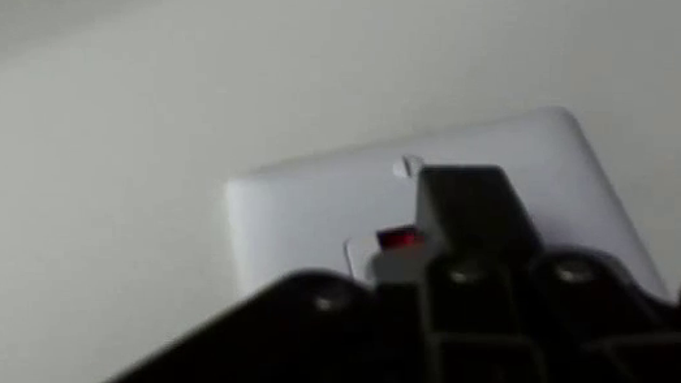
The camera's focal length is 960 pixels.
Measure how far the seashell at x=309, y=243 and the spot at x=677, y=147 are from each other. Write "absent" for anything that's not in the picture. absent
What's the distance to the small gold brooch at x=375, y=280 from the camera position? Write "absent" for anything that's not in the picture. absent
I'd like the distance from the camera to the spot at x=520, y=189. 17.9 centimeters.
